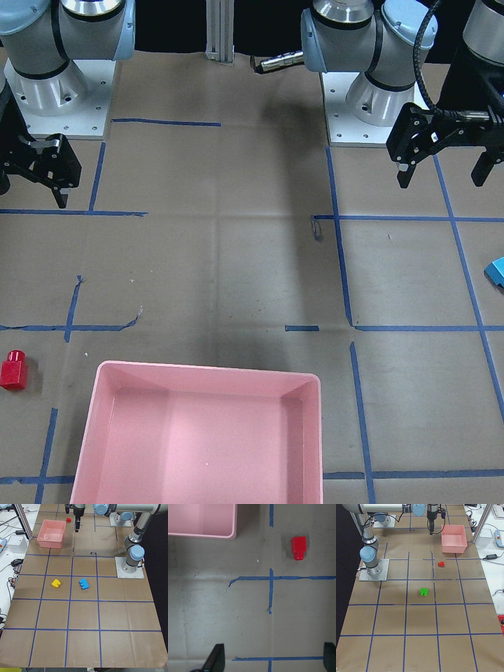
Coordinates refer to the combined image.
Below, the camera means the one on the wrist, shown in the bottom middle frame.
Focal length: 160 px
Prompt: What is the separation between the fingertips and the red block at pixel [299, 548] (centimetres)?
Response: Around 30.4cm.

